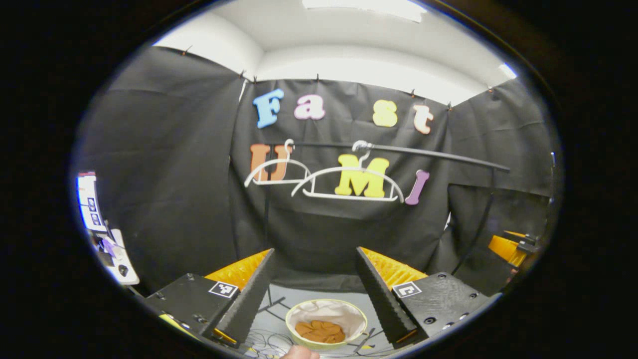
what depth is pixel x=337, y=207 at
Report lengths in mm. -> 1078 millimeters.
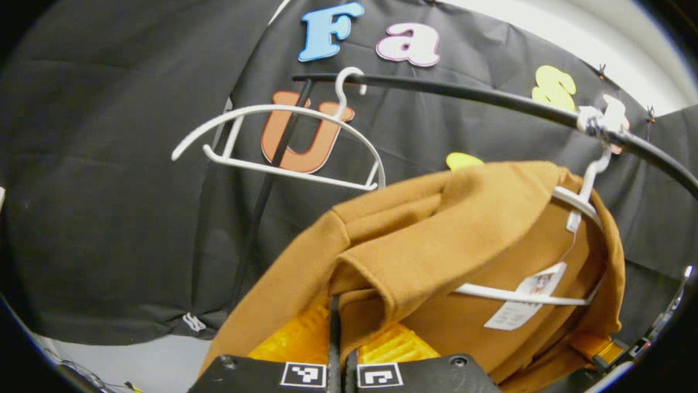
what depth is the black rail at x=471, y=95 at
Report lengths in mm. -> 204 millimeters.
